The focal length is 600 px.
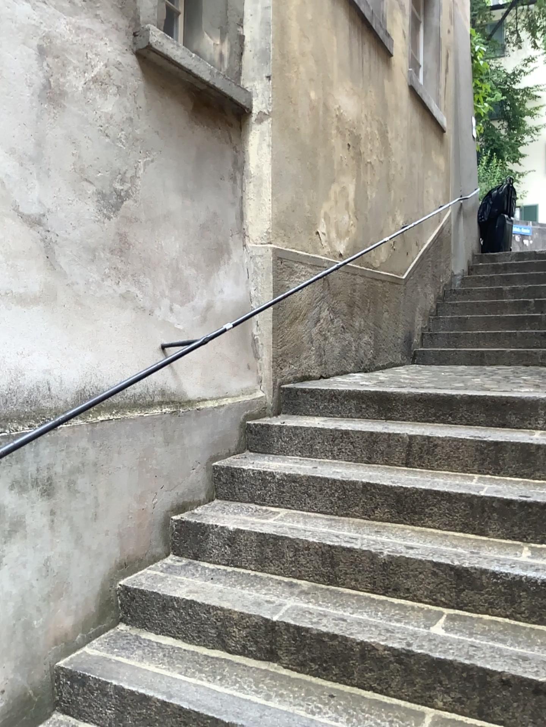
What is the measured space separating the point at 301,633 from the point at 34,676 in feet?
2.80

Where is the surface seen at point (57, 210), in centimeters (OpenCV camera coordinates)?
(-79, -53, 221)

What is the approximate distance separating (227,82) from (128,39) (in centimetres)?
70

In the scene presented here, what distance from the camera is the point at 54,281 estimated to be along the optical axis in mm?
2168

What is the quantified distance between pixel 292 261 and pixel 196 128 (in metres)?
0.94

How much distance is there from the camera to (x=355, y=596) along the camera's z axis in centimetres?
207

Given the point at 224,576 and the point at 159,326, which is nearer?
the point at 224,576

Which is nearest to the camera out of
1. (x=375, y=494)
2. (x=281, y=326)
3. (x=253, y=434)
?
(x=375, y=494)

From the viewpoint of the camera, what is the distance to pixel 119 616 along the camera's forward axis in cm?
222

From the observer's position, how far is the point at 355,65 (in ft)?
14.3

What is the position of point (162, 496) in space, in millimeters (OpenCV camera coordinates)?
(-450, 580, 2475)

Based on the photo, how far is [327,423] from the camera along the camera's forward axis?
2885mm

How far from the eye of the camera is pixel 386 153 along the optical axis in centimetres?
496

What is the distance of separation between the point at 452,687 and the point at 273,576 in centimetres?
77

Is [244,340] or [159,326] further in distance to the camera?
[244,340]

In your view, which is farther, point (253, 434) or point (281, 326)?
point (281, 326)

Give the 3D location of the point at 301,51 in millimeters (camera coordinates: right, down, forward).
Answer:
(178, -1833, 3633)

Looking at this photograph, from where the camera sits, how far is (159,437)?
247cm

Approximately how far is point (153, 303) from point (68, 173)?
625 mm

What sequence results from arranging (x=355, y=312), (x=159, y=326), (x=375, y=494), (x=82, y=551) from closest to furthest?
1. (x=82, y=551)
2. (x=375, y=494)
3. (x=159, y=326)
4. (x=355, y=312)

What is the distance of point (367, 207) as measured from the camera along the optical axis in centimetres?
453

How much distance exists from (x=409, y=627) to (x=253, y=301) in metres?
1.89

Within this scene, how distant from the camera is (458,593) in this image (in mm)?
1982
